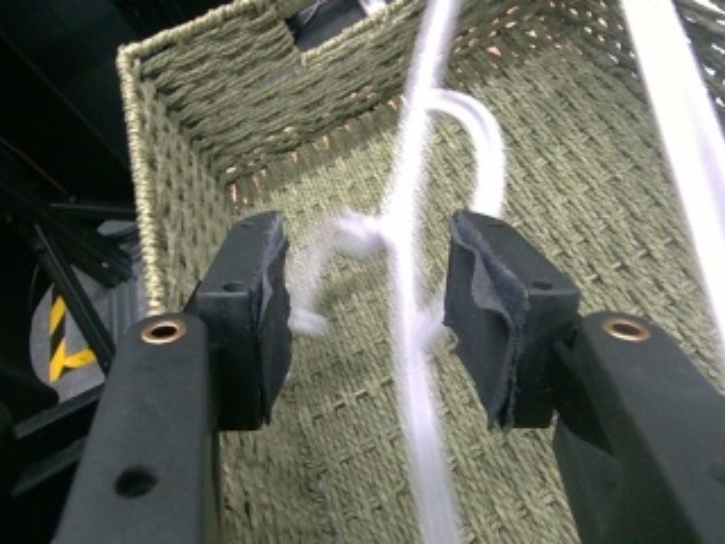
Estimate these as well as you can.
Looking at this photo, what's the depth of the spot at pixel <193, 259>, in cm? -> 25.7
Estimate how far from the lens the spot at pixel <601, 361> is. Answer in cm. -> 7.2
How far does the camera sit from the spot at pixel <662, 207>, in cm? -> 25.1
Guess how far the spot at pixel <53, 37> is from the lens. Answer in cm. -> 126.9
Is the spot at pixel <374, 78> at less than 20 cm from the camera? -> no
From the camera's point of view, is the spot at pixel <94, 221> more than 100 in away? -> no
